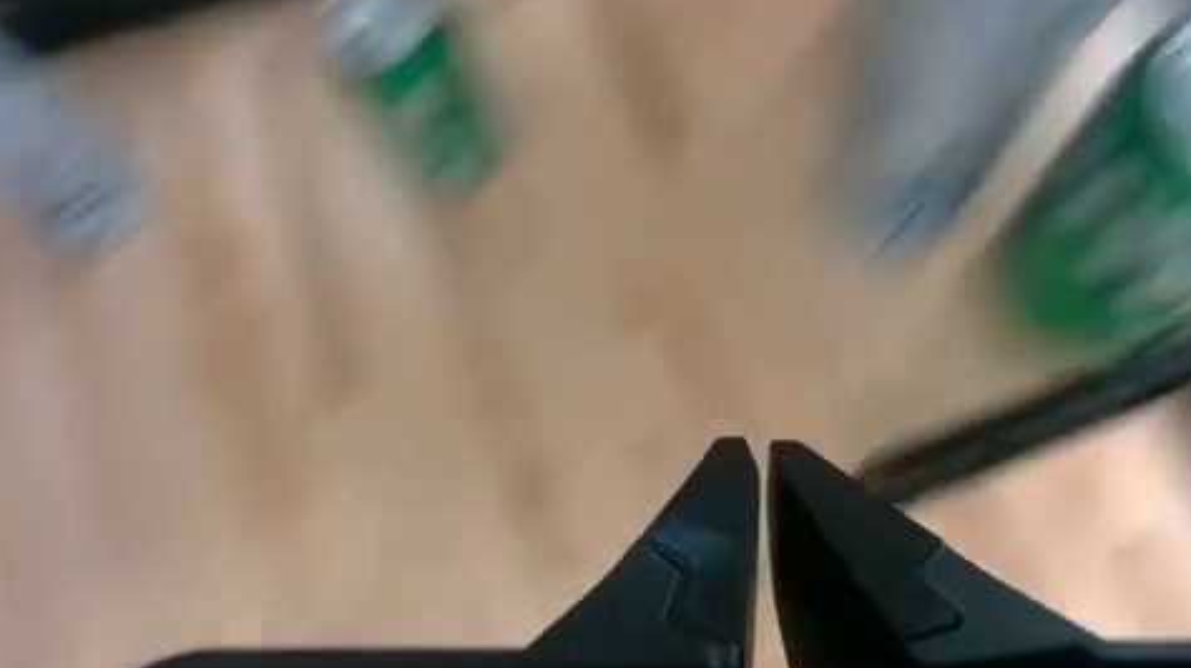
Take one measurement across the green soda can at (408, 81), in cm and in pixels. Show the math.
True size ≈ 4.8 cm
Endpoints: (376, 106), (460, 43)
Size in pixels = √((460 - 376)² + (106 - 43)²) = 105 px
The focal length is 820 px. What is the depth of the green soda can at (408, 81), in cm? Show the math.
Distance from the camera = focal length · true size / size in pixels = 820 · 4.8 / 105 = 37.5 cm
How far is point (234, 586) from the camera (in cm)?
40.2
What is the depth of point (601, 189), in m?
0.475
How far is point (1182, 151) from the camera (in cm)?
19.1
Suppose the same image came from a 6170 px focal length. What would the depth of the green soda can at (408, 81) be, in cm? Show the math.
Distance from the camera = focal length · true size / size in pixels = 6170 · 4.8 / 105 = 282.1 cm
